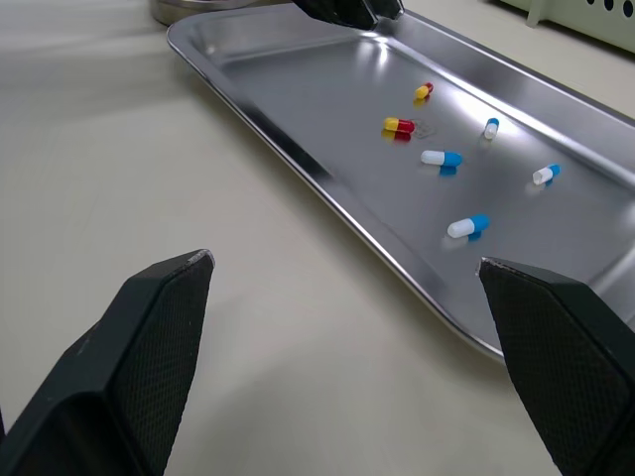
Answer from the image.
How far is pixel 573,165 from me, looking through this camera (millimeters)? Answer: I'd estimate 240 millimeters.
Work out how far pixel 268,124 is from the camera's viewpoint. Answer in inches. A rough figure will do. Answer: Roughly 8 inches.
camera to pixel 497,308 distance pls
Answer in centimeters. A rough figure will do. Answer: 10 centimeters, roughly.
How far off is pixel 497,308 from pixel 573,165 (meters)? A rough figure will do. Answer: Just about 0.20 meters.
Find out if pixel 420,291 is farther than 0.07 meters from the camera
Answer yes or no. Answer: Yes.
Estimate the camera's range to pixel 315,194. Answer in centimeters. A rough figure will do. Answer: That's 19 centimeters.
